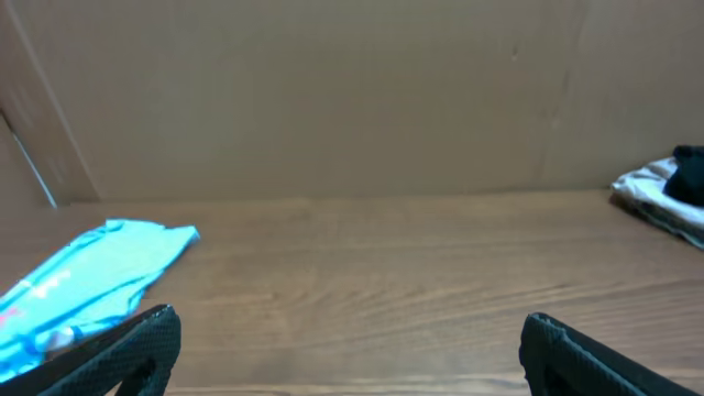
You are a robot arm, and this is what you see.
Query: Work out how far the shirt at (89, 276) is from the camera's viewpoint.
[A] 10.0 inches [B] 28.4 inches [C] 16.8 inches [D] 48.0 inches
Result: C
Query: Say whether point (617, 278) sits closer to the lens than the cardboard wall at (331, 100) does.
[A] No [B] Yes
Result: B
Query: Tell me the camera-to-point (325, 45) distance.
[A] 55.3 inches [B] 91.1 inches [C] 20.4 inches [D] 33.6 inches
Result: C
